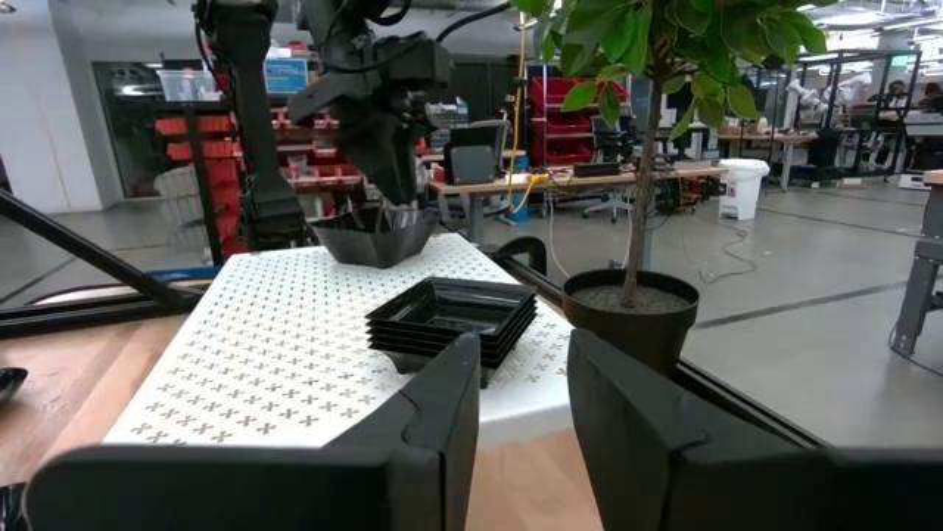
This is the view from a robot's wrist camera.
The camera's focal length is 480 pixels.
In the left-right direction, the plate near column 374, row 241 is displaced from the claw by 8.8 cm to the left.
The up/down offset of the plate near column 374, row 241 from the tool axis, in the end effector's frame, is 5.3 cm down.
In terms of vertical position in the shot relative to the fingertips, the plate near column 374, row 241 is further up.
